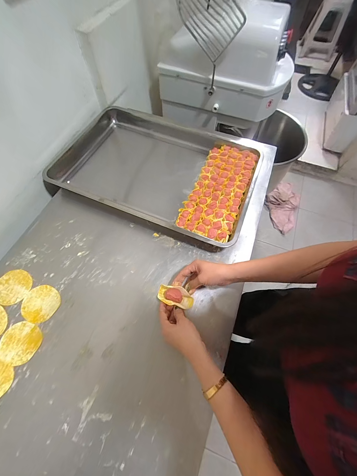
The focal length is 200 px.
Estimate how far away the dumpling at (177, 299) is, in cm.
46.2
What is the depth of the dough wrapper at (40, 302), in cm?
46.7
